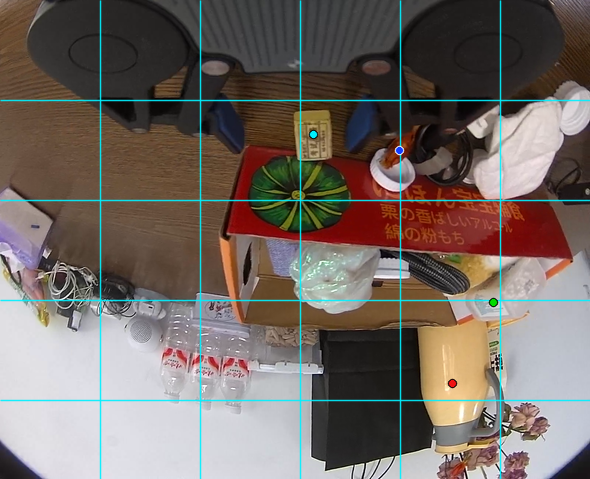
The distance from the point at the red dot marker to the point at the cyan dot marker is 17.7 inches.
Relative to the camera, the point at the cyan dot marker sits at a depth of 6.1 inches.
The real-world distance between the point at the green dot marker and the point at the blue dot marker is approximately 7.3 inches.
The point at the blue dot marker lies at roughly 6.3 inches from the camera.
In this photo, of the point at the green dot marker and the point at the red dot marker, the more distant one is the point at the red dot marker.
